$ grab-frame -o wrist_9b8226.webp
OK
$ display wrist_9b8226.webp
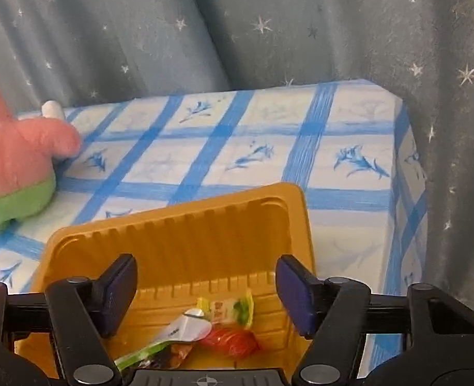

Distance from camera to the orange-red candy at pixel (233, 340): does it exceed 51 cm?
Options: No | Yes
No
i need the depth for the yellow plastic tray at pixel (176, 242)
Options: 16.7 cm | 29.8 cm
29.8 cm
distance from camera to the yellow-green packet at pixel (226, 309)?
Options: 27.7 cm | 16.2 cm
27.7 cm
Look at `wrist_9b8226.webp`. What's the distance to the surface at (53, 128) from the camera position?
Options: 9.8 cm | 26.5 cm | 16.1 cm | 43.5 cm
43.5 cm
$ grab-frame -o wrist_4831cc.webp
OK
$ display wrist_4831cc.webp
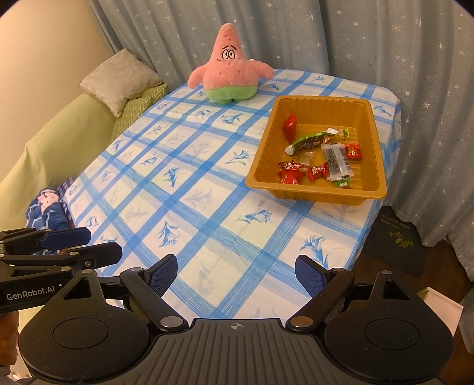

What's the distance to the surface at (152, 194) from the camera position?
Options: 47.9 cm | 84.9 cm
47.9 cm
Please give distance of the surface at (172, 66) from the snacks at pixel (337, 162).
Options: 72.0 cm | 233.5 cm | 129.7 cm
129.7 cm
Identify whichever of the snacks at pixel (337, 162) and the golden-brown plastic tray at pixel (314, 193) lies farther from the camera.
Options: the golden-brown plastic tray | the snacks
the snacks
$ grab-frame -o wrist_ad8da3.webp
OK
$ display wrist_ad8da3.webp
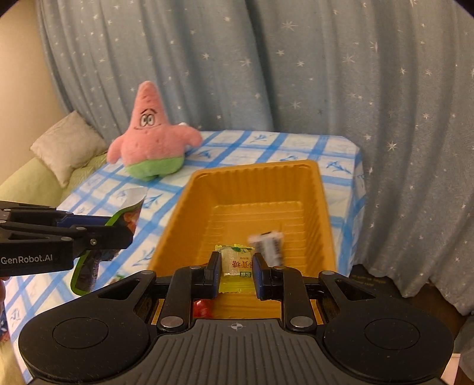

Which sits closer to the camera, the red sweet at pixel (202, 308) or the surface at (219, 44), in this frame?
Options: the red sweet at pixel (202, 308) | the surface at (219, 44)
the red sweet at pixel (202, 308)
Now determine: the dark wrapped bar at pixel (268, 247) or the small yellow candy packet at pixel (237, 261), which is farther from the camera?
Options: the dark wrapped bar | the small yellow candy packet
the dark wrapped bar
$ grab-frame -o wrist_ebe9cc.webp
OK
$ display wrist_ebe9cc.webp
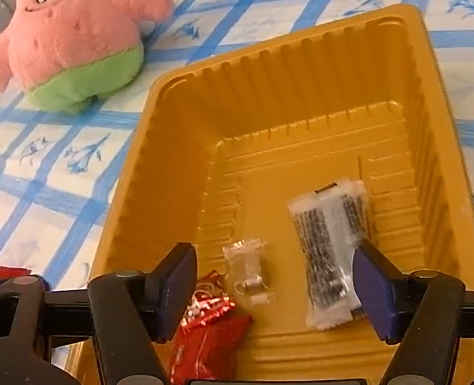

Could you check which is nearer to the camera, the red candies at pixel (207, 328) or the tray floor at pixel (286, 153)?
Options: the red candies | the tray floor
the red candies
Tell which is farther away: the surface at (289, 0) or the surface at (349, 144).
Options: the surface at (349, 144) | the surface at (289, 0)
the surface at (289, 0)
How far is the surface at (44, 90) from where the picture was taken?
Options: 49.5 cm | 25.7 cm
49.5 cm
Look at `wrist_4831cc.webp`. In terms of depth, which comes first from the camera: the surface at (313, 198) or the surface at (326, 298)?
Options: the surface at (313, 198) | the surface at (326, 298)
the surface at (326, 298)
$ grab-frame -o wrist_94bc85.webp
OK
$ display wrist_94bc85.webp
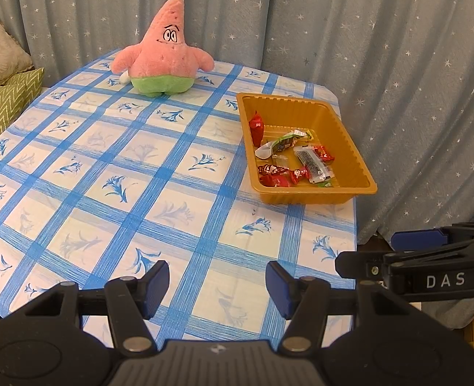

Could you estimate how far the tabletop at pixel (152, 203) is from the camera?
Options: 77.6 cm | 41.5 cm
41.5 cm
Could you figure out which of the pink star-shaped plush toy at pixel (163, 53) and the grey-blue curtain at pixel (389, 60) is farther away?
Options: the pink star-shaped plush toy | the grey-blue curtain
the grey-blue curtain
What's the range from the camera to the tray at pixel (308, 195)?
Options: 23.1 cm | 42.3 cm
42.3 cm
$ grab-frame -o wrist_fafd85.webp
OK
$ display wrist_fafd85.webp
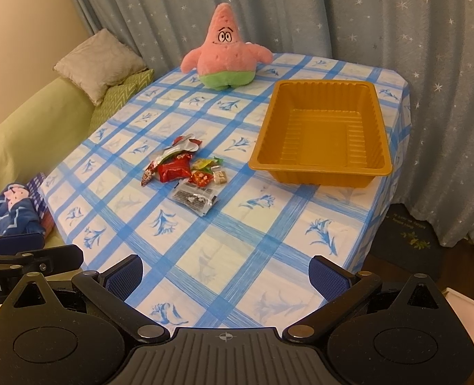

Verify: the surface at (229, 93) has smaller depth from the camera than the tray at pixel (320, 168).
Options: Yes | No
No
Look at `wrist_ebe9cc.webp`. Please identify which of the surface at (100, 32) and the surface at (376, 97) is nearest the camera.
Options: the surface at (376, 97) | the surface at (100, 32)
the surface at (376, 97)
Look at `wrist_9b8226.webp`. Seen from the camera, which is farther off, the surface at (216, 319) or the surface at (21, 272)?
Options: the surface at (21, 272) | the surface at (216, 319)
the surface at (21, 272)
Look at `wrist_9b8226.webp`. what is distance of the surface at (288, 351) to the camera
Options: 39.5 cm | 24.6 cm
24.6 cm
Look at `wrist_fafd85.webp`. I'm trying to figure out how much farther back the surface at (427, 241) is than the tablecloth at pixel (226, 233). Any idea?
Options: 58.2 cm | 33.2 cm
58.2 cm
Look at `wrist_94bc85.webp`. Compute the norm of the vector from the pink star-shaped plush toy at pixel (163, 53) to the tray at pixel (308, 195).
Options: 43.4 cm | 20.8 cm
43.4 cm
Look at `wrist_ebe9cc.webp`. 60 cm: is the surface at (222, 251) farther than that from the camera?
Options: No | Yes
No
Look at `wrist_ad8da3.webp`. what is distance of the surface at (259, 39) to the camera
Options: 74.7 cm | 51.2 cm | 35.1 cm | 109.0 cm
51.2 cm
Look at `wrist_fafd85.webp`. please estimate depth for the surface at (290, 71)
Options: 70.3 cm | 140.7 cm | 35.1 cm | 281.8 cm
70.3 cm
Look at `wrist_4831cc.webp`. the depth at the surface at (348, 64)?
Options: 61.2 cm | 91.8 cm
61.2 cm
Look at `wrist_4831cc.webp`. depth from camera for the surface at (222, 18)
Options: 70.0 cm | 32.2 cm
70.0 cm
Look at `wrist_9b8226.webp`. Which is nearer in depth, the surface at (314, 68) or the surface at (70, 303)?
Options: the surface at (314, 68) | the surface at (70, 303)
the surface at (70, 303)
